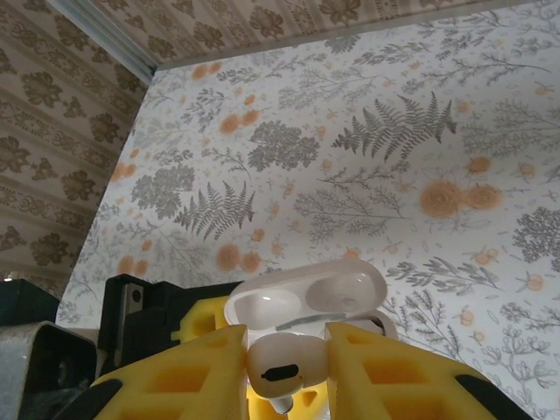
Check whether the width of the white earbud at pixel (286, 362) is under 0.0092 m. no
